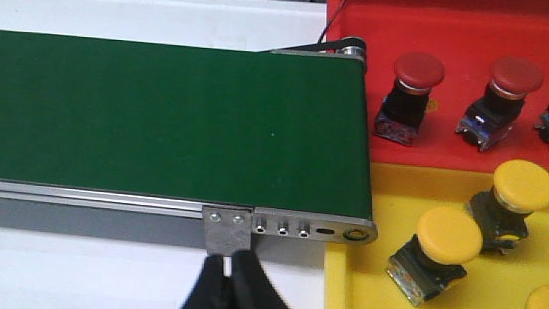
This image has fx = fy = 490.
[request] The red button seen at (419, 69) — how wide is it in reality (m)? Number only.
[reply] 0.037
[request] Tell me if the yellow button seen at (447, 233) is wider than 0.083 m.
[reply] Nope
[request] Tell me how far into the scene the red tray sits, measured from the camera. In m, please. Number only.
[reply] 0.524
